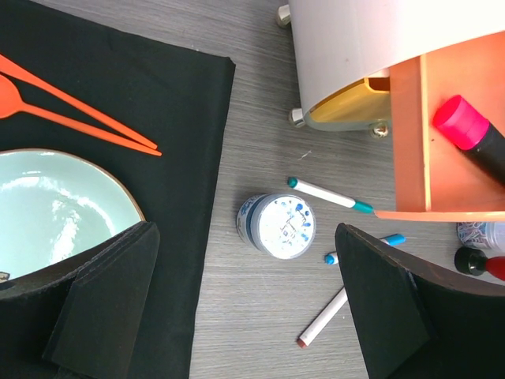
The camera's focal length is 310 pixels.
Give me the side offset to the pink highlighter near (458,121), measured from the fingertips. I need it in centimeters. Right by 14.8 centimeters
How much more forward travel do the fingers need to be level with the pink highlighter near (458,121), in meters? Around 0.091 meters
